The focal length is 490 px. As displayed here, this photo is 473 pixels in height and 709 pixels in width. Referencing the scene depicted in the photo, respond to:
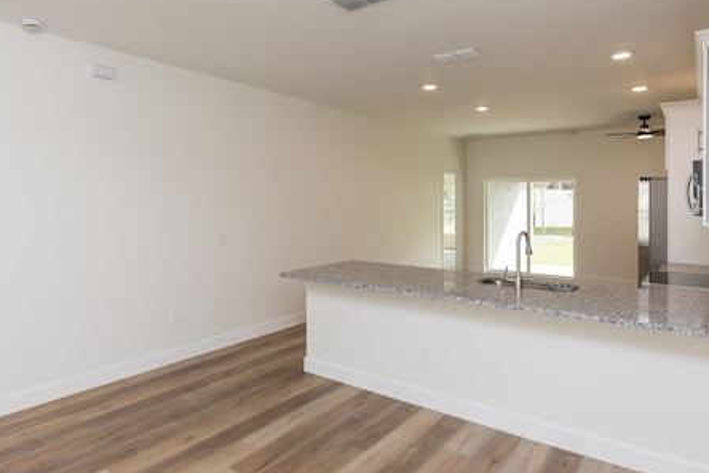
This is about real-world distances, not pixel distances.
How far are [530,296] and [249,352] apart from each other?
2774mm

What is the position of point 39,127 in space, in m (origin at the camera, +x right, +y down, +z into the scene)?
(-2.32, -0.81, 3.41)

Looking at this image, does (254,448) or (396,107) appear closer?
(254,448)

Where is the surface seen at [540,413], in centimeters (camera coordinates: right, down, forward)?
(113, 107, 322)

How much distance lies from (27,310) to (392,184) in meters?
5.26

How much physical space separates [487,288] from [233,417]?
1.94m

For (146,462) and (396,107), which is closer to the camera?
(146,462)

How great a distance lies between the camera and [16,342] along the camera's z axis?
3.39m

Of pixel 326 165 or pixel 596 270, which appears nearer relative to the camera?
pixel 326 165

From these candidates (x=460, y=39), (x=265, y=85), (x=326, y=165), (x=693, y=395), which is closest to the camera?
(x=693, y=395)

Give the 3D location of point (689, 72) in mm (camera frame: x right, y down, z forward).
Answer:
(3134, -1558, 4818)

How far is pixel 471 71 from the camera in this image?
15.0 ft

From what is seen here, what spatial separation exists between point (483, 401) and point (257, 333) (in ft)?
8.76

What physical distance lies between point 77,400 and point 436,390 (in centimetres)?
265

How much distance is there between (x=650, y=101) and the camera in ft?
19.9

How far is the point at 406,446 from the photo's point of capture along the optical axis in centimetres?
311

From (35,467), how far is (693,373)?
3.60 meters

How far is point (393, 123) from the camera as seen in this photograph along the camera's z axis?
7507 mm

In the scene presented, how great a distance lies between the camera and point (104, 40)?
3.57 metres

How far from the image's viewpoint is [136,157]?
13.3ft

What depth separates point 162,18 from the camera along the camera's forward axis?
3170mm

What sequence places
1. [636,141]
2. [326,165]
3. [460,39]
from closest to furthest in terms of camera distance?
[460,39]
[326,165]
[636,141]

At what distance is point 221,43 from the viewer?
370 centimetres
